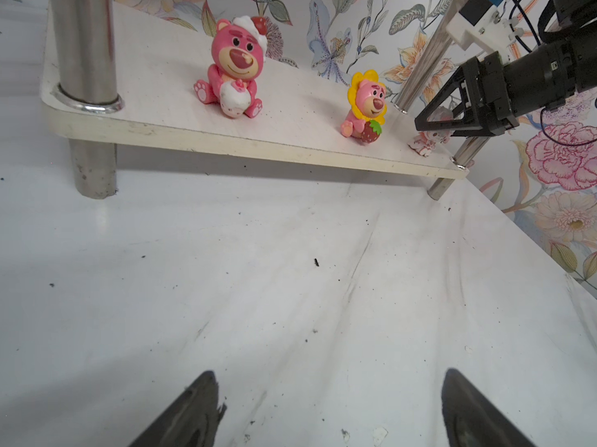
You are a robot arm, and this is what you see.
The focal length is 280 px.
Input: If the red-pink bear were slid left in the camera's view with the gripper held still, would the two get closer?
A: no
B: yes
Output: A
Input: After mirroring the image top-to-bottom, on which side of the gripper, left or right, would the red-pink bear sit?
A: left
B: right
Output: A
